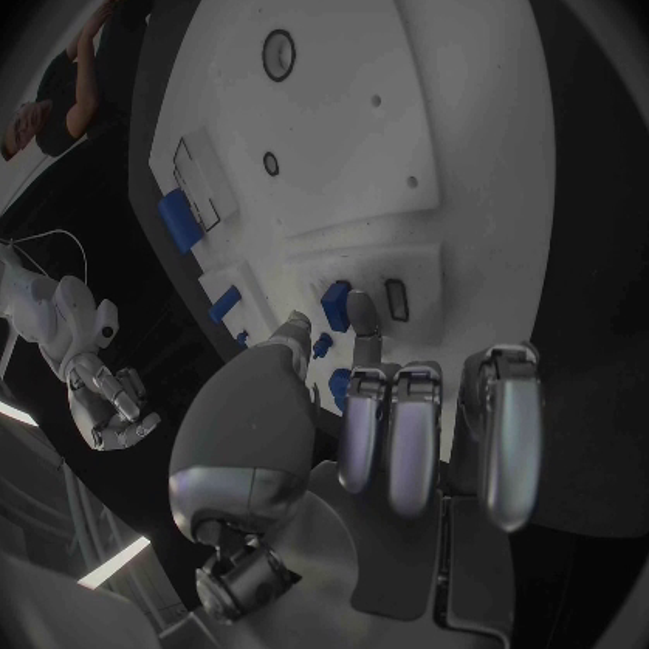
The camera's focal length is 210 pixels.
- Okay, the point at 473,335 versus the point at 175,212: which one's closer to the camera? Use a full sentence.
- Between the point at 473,335 and the point at 175,212, the lens is nearest to the point at 473,335.
- Okay, the point at 392,115 versus the point at 401,222: which one's closer to the camera? Use a full sentence.
- Between the point at 392,115 and the point at 401,222, the lens is nearest to the point at 392,115.
- Okay, the point at 220,284 versus the point at 248,253: which one's closer to the camera? Use a full sentence.
- Between the point at 220,284 and the point at 248,253, the lens is nearest to the point at 248,253.
- How far does the camera sit from the point at 459,228? Use a full sentence.
- The range from the camera to the point at 459,228 is 8.0 centimetres.
- Any idea how far the point at 220,284 is from the point at 248,253? Use a full sentence.
- The real-world distance between the point at 220,284 and the point at 248,253 is approximately 8.0 centimetres.
